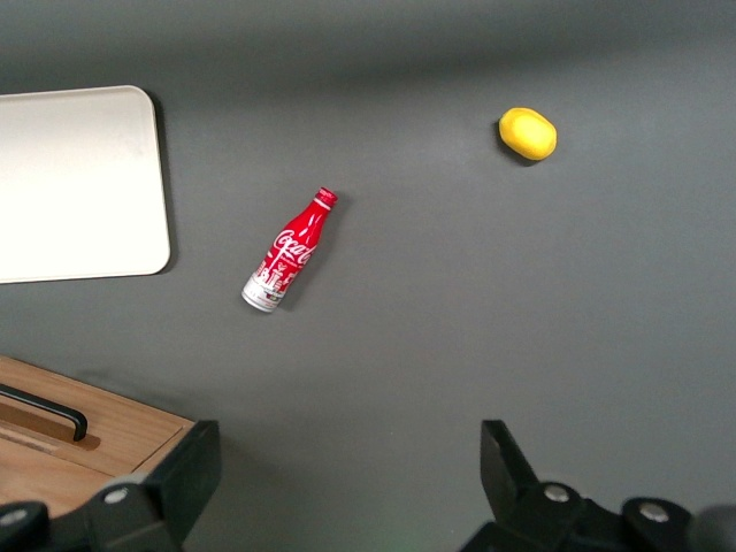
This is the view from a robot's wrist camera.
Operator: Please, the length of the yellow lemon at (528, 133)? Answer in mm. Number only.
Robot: 83
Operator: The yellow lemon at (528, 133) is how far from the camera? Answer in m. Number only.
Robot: 0.579
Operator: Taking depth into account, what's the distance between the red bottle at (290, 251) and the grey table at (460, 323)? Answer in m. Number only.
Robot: 0.268
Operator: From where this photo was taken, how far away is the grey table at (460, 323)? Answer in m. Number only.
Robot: 0.655
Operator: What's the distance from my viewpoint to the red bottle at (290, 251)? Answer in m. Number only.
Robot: 0.597
